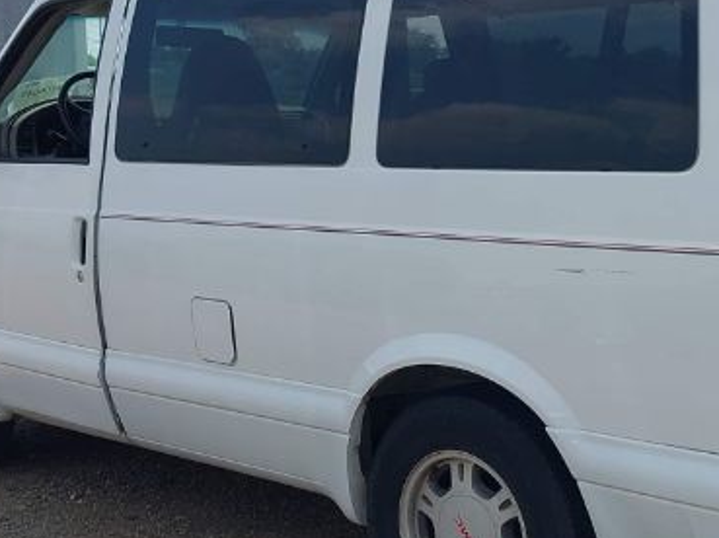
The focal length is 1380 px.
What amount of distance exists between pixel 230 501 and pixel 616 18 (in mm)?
3058

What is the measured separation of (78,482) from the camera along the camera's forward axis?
20.8ft

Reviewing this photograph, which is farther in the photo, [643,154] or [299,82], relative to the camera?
[299,82]

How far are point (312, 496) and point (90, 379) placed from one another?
117 centimetres

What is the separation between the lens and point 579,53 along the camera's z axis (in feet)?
12.4

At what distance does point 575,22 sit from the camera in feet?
12.5

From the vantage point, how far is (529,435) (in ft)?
12.8

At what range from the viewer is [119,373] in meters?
5.26

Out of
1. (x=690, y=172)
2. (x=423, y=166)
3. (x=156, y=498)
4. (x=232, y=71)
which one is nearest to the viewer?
(x=690, y=172)

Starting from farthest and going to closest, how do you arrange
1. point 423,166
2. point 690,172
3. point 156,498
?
1. point 156,498
2. point 423,166
3. point 690,172

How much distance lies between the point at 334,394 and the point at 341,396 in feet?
0.13

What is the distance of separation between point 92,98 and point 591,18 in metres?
2.64

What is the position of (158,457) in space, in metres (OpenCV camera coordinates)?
(-0.95, 0.90, 6.63)

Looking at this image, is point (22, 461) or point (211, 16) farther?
point (22, 461)

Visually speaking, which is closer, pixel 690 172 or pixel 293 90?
pixel 690 172

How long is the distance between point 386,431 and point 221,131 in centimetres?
124

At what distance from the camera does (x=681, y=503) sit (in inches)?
138

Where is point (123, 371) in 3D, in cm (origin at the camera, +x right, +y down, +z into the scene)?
(-88, 38, 524)

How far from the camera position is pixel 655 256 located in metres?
3.50

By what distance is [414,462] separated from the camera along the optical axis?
4235 mm

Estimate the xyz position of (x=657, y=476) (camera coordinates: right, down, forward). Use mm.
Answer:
(779, 542, 3540)

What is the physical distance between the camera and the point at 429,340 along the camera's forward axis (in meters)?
4.08

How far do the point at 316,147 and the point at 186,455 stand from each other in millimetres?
1389
